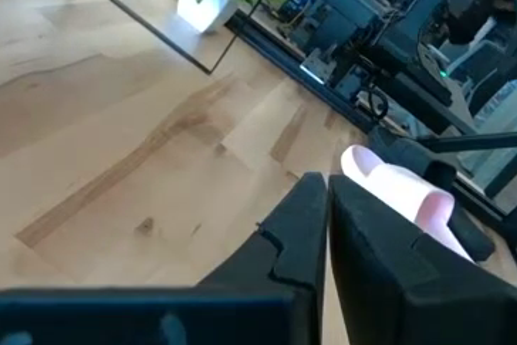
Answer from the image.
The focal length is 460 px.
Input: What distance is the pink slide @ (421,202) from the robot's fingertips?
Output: Roughly 41.8 centimetres.
